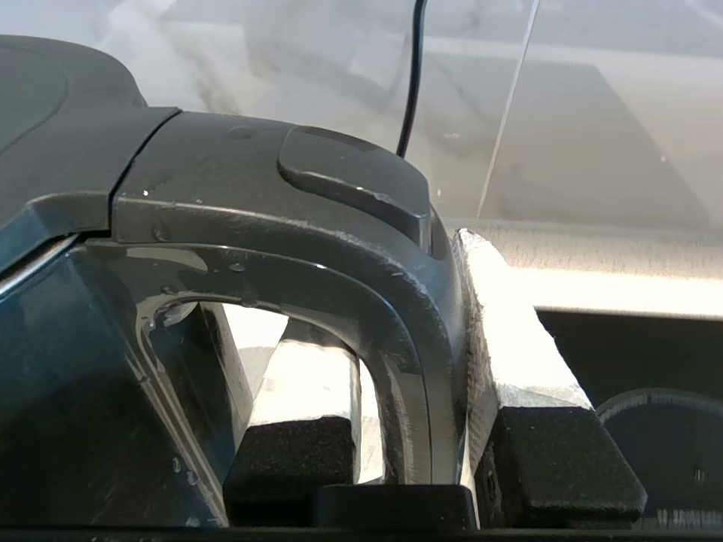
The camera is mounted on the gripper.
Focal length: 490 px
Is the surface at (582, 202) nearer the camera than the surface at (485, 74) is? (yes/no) No.
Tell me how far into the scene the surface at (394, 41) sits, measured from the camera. 0.347 m.
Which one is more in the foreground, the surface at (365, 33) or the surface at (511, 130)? The surface at (365, 33).
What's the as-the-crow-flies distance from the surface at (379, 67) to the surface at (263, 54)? 0.085 m.
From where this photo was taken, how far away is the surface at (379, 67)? 0.359 m.
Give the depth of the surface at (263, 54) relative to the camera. 0.352 m.
